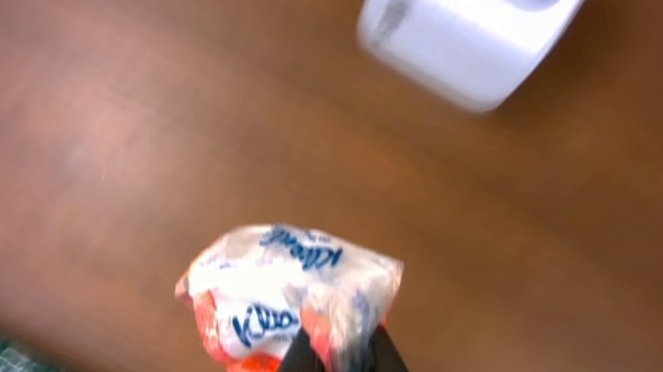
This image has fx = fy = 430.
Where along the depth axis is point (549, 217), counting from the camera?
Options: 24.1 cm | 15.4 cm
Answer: 24.1 cm
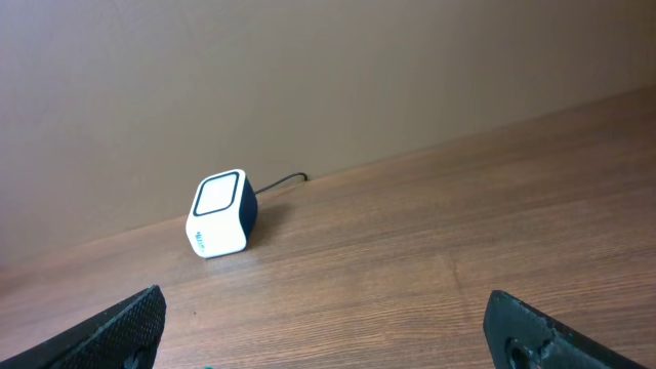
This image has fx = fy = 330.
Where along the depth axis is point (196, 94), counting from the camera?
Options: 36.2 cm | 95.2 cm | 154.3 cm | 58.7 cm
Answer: 58.7 cm
